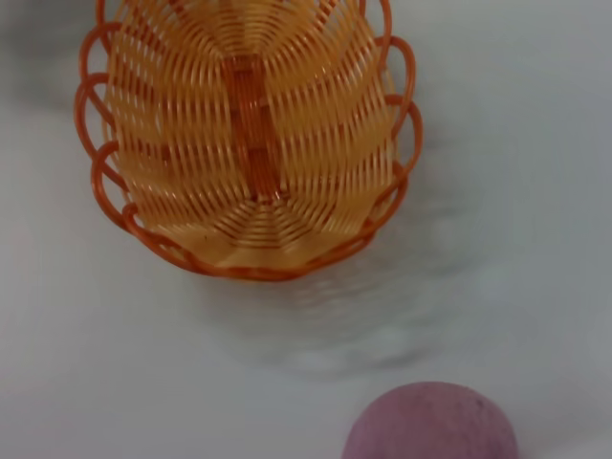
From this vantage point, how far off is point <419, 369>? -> 214mm
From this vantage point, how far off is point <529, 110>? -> 265mm
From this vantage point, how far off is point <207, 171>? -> 238mm
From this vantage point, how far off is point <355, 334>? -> 219mm
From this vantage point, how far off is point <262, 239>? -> 222mm
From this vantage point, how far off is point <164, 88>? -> 247mm
